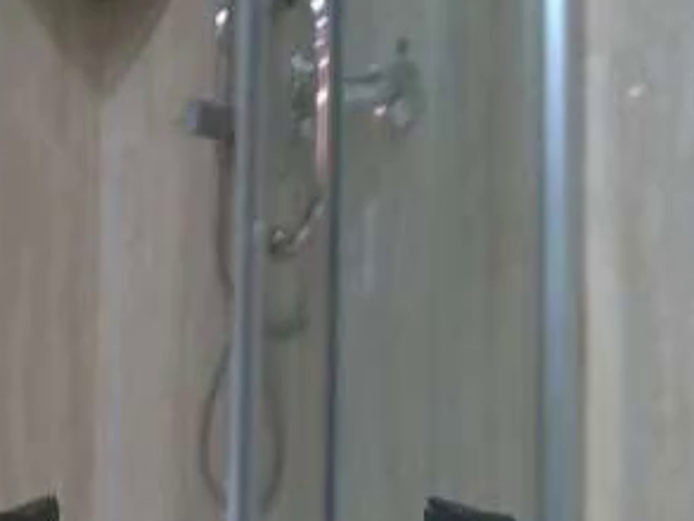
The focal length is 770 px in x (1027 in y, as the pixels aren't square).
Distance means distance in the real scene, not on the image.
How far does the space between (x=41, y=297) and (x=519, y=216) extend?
837 mm

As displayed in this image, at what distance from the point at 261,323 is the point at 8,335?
860 millimetres

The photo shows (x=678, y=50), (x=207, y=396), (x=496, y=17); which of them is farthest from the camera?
(x=207, y=396)

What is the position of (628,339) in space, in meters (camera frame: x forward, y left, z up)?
(0.854, -0.281, -0.061)

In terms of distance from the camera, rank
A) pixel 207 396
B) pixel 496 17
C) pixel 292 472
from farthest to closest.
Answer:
1. pixel 207 396
2. pixel 496 17
3. pixel 292 472

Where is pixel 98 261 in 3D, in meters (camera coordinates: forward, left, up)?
(1.401, 0.473, 0.000)

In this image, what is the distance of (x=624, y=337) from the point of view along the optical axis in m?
0.857

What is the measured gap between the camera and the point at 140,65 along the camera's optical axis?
1361 millimetres

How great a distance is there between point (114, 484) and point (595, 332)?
0.852 m

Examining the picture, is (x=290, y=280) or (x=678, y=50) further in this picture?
(x=678, y=50)

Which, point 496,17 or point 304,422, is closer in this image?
point 304,422

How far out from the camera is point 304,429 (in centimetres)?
58.7

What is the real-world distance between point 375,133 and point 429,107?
78 millimetres

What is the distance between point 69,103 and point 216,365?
49.7 centimetres

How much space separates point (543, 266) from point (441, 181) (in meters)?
0.158

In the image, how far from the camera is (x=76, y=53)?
1380 mm

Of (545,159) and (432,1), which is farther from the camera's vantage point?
(432,1)

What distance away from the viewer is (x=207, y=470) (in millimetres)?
1166

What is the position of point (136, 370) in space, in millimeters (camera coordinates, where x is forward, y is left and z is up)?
(1318, 375, -145)

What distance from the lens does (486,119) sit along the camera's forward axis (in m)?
0.962

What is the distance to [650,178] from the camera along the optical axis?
2.783 ft

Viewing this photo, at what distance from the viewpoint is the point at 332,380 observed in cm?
58.2

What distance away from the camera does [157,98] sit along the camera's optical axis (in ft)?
4.357
